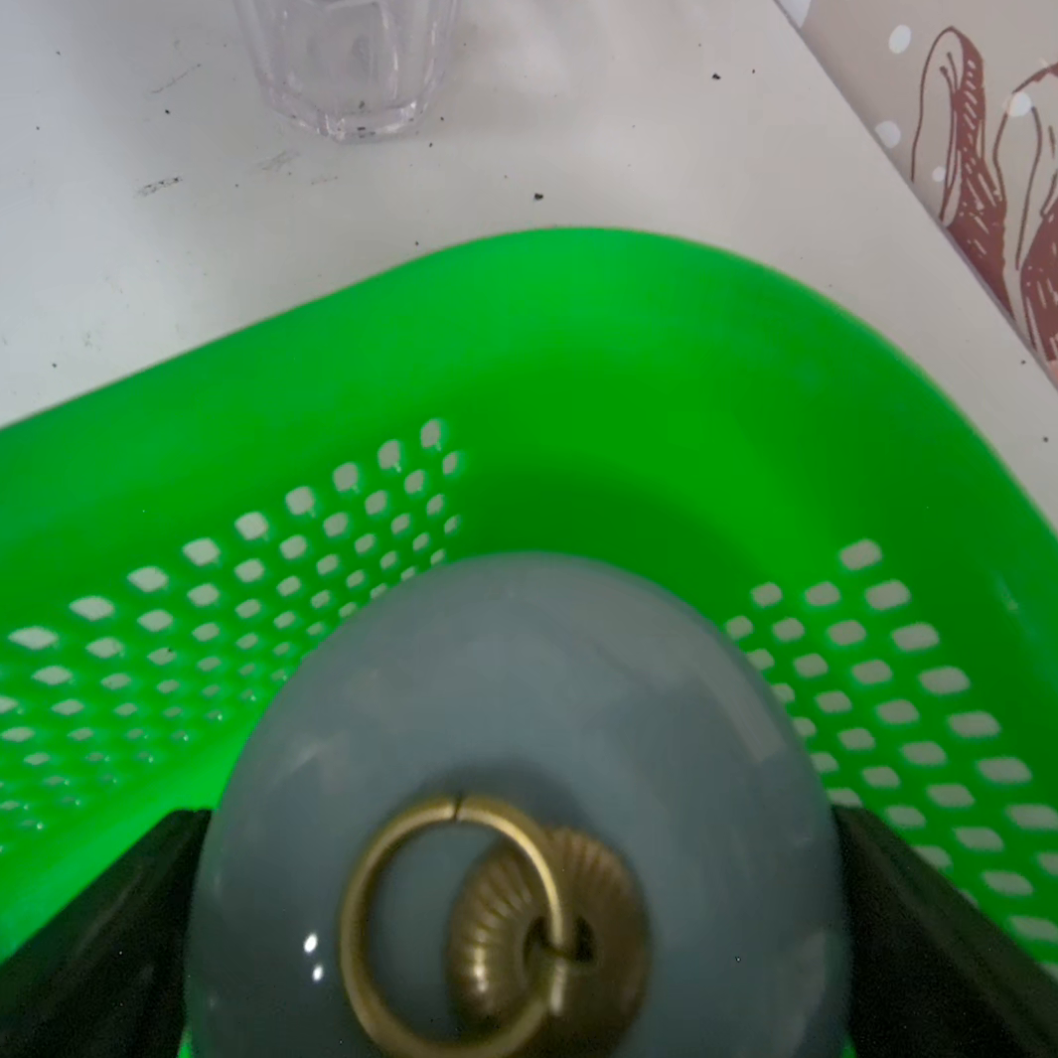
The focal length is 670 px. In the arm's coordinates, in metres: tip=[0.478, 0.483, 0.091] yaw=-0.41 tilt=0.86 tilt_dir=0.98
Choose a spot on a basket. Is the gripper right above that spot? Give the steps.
Basket: at (586, 336)
Where the gripper would land: (513, 843)
Error right in the image ≈ 0.006 m
Error up in the image ≈ 0.065 m
Image right, in the arm's axes = (cos(yaw), sin(yaw)) = (cos(-0.41), sin(-0.41)) = (0.917, -0.399)
Image up, in the arm's axes = (-sin(yaw), cos(yaw)) = (0.399, 0.917)
Move = error right · image right + error up · image up = 0.006 · (0.917, -0.399) + 0.065 · (0.399, 0.917) = (0.031, 0.057) m
New position = tip + move = (0.478, 0.483) + (0.031, 0.057) = (0.509, 0.540) m
Distance to move = √(0.031² + 0.057²) = 0.065 m
Lined up (within 0.02 m)? 0.065 ≥ 0.02, so no
